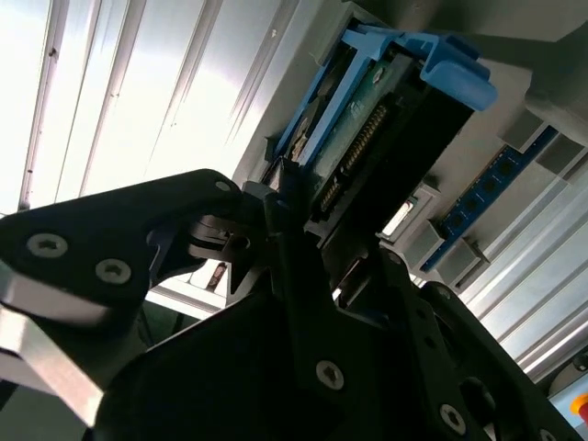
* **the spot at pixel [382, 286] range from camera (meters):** 0.109
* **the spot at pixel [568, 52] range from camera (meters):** 0.105
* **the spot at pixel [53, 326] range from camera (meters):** 0.062
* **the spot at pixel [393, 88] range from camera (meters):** 0.100
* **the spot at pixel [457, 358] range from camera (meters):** 0.100
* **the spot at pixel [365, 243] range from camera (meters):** 0.116
